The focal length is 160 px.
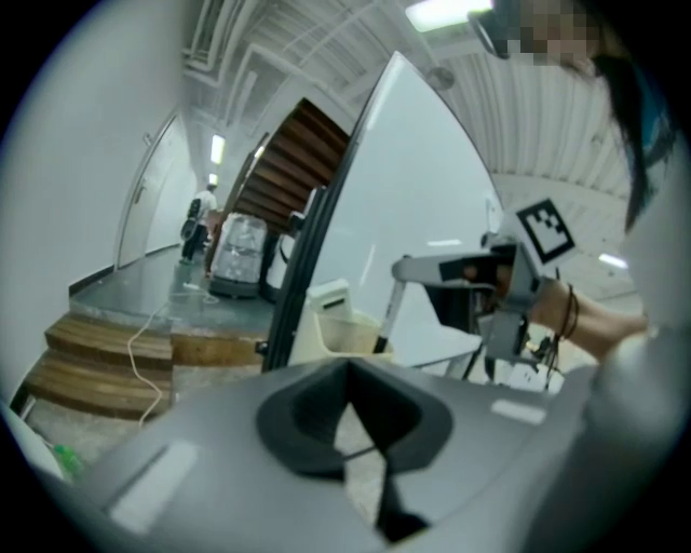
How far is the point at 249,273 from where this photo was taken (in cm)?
199.7

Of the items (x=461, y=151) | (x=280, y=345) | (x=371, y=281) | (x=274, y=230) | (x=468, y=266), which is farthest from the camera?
(x=274, y=230)

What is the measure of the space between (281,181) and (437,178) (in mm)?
2522

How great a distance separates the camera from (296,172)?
7.052 ft

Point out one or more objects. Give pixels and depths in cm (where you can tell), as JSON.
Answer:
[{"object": "holder", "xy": [332, 324], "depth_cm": 21.6}, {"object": "marker", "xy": [388, 314]}]

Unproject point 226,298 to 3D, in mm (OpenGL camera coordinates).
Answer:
(-1497, -272, -1762)

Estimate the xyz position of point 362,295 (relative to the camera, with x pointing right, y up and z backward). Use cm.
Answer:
(3.0, -3.4, -29.7)

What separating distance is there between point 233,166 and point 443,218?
4149 millimetres

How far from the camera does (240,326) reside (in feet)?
4.335

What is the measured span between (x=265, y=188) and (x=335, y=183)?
267.3 centimetres

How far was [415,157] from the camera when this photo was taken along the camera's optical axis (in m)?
0.310

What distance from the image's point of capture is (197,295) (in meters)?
1.489

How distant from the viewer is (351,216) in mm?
261

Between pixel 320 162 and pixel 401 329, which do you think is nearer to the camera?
pixel 401 329

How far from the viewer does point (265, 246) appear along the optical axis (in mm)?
2223

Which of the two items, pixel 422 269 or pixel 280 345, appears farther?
pixel 280 345

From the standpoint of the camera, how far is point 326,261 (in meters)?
0.253

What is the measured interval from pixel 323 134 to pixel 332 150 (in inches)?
11.23
